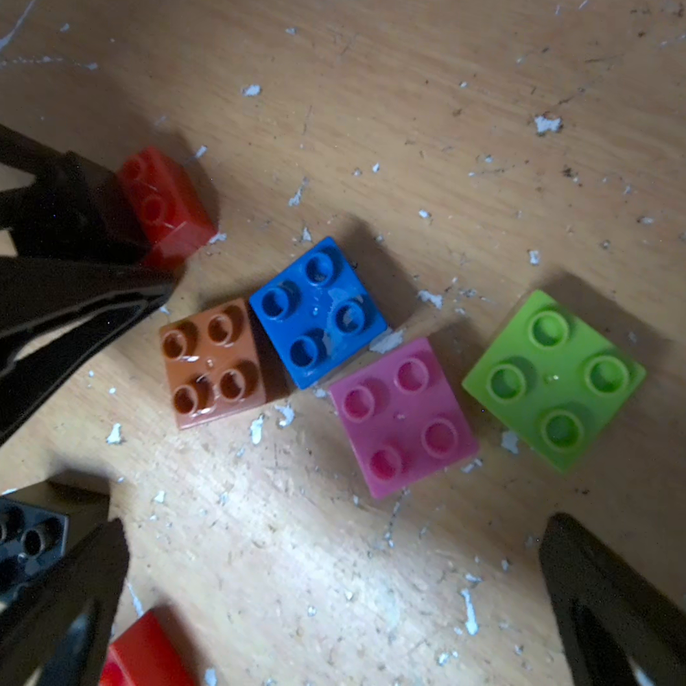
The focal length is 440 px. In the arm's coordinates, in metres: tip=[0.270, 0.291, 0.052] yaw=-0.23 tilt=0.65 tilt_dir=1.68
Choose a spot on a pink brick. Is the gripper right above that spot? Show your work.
Pink brick: pixel (399, 412)
Going straight down, the gripper lands at: (360, 486)
Offset right in the picture: about 0.014 m
Offset up in the picture: about 0.024 m
Picture right, in the arm's axes = (cos(yaw), sin(yaw)) = (cos(-0.23), sin(-0.23)) = (0.974, -0.228)
Picture up, in the arm's axes = (-sin(yaw), cos(yaw)) = (0.228, 0.974)
Move = offset right * picture right + offset up * picture up = 0.014 * (0.974, -0.228) + 0.024 * (0.228, 0.974) = (0.019, 0.020) m
Target = tip + move = (0.270, 0.291) + (0.019, 0.020) = (0.289, 0.311) m
Distance to move = sqrt(0.019^2 + 0.020^2) = 0.028 m
Lined up (within 0.02 m)? 0.028 >= 0.02, so no
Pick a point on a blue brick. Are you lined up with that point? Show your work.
Blue brick: pixel (321, 319)
Going straight down, the gripper lands at: (360, 486)
Offset right in the picture: about -0.007 m
Offset up in the picture: about 0.048 m
Picture right, in the arm's axes = (cos(yaw), sin(yaw)) = (cos(-0.23), sin(-0.23)) = (0.974, -0.228)
Picture up, in the arm's axes = (-sin(yaw), cos(yaw)) = (0.228, 0.974)
Move = offset right * picture right + offset up * picture up = -0.007 * (0.974, -0.228) + 0.048 * (0.228, 0.974) = (0.004, 0.048) m
Target = tip + move = (0.270, 0.291) + (0.004, 0.048) = (0.274, 0.339) m
Distance to move = sqrt(0.004^2 + 0.048^2) = 0.048 m
Lined up (within 0.02 m)? 0.048 >= 0.02, so no
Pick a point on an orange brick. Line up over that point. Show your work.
Orange brick: pixel (209, 347)
Going straight down, the gripper lands at: (360, 486)
Offset right in the picture: about -0.043 m
Offset up in the picture: about 0.040 m
Picture right, in the arm's axes = (cos(yaw), sin(yaw)) = (cos(-0.23), sin(-0.23)) = (0.974, -0.228)
Picture up, in the arm's axes = (-sin(yaw), cos(yaw)) = (0.228, 0.974)
Move = offset right * picture right + offset up * picture up = -0.043 * (0.974, -0.228) + 0.040 * (0.228, 0.974) = (-0.033, 0.049) m
Target = tip + move = (0.270, 0.291) + (-0.033, 0.049) = (0.237, 0.340) m
Distance to move = sqrt((-0.033)^2 + 0.049^2) = 0.059 m
Already lined up (within 0.02 m)? 0.059 >= 0.02, so no
